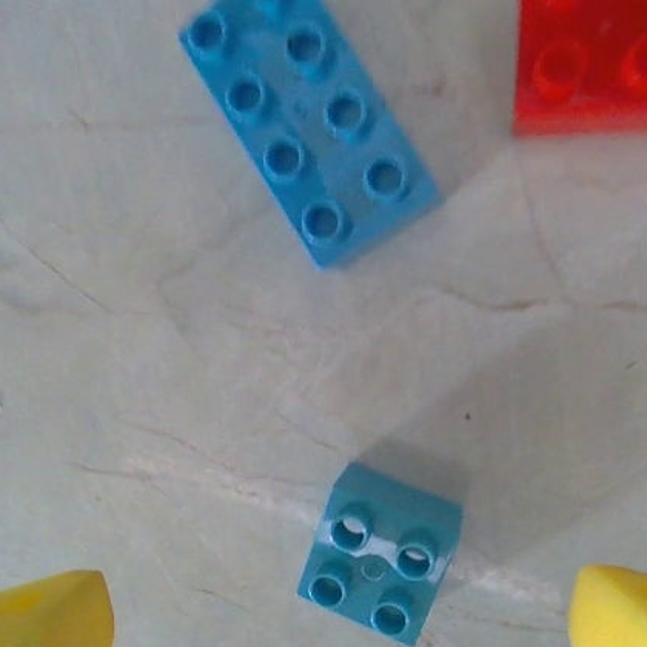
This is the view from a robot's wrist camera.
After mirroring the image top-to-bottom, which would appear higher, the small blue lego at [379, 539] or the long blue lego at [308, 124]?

the small blue lego

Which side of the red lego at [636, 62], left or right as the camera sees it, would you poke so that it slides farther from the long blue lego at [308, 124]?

left

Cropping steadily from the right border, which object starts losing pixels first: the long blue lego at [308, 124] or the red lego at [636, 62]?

the red lego

